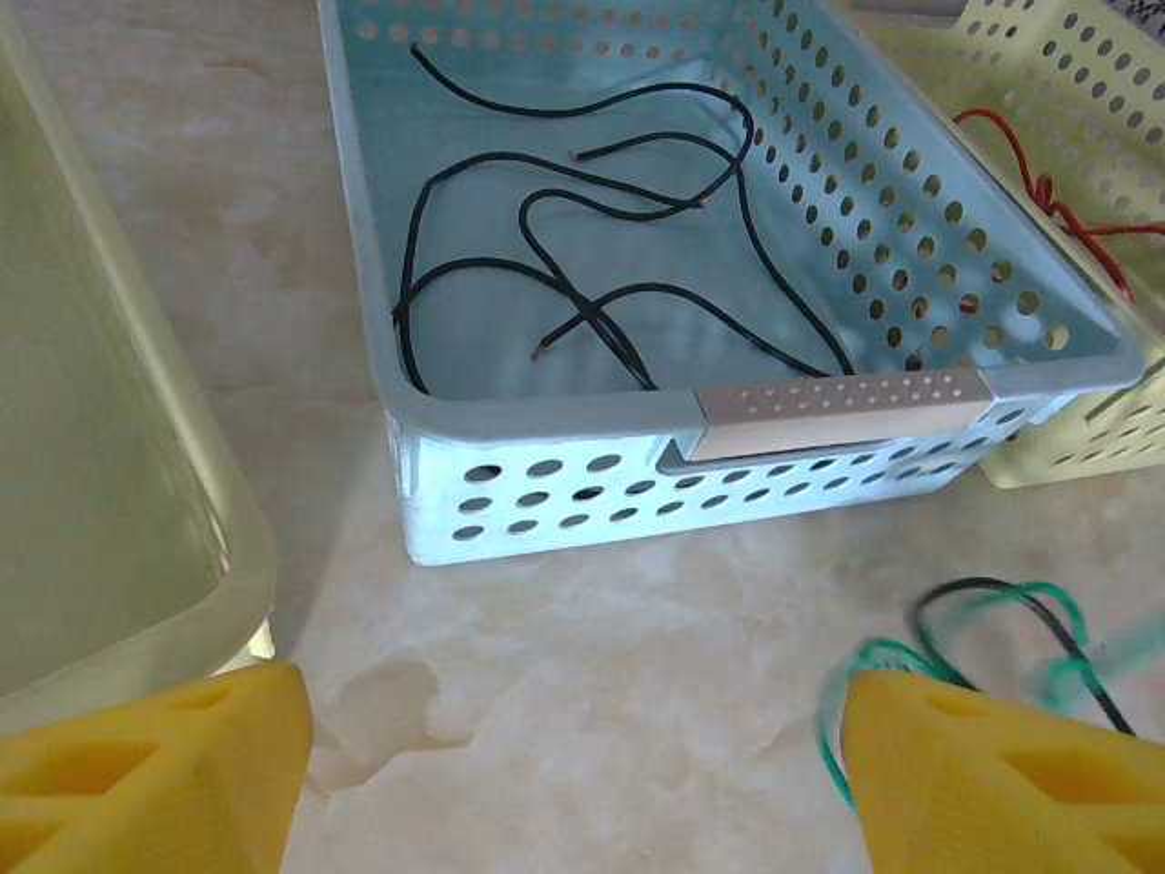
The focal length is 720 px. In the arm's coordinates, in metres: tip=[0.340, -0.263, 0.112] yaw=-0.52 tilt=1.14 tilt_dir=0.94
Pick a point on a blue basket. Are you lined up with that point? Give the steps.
Blue basket: at (969, 328)
Going straight down, the gripper lands at: (472, 837)
Offset right in the picture ≈ 0.148 m
Offset up in the picture ≈ 0.153 m
Picture right, in the arm's axes = (cos(yaw), sin(yaw)) = (cos(-0.52), sin(-0.52)) = (0.868, -0.497)
Picture up, in the arm's axes = (-sin(yaw), cos(yaw)) = (0.497, 0.868)
Move = offset right * picture right + offset up * picture up = 0.148 * (0.868, -0.497) + 0.153 * (0.497, 0.868) = (0.205, 0.059) m
Goal = tip + move = (0.340, -0.263) + (0.205, 0.059) = (0.545, -0.204) m
Length of the move = sqrt(0.205^2 + 0.059^2) = 0.213 m
Lined up (within 0.02 m)? 0.213 >= 0.02, so no
